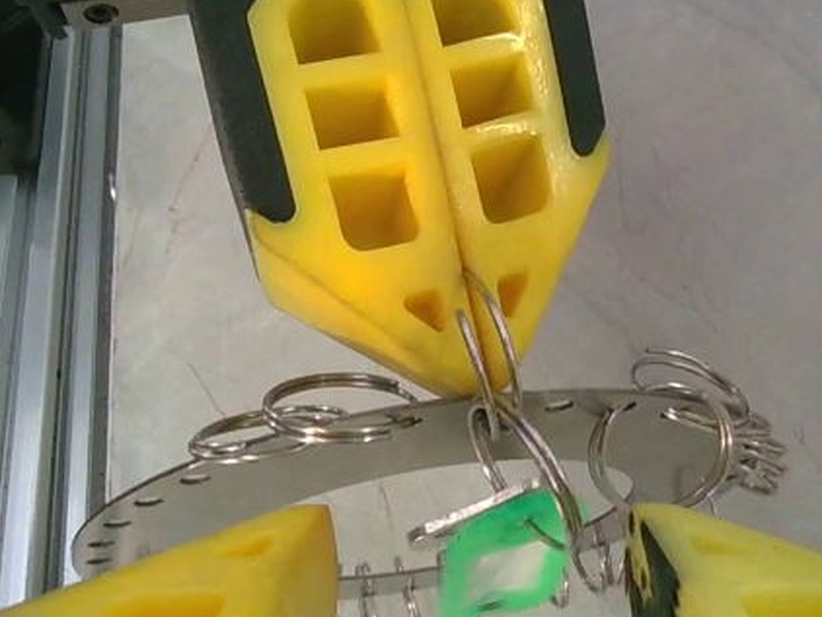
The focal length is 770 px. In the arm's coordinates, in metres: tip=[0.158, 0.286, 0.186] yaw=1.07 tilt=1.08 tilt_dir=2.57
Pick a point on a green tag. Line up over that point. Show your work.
Green tag: pixel (501, 567)
Going straight down, the gripper lands at: (448, 607)
Error right in the image ≈ 0.008 m
Error up in the image ≈ 0.006 m
Image right, in the arm's axes = (cos(yaw), sin(yaw)) = (cos(1.07), sin(1.07)) = (0.480, 0.877)
Image up, in the arm's axes = (-sin(yaw), cos(yaw)) = (-0.877, 0.480)
Move = error right × image right + error up × image up = 0.008 × (0.480, 0.877) + 0.006 × (-0.877, 0.480) = (-0.001, 0.010) m
Goal = tip + move = (0.158, 0.286) + (-0.001, 0.010) = (0.157, 0.296) m
Distance to move = √((-0.001)² + 0.010²) = 0.010 m
Lined up already (within 0.02 m)? 0.010 < 0.02, so yes
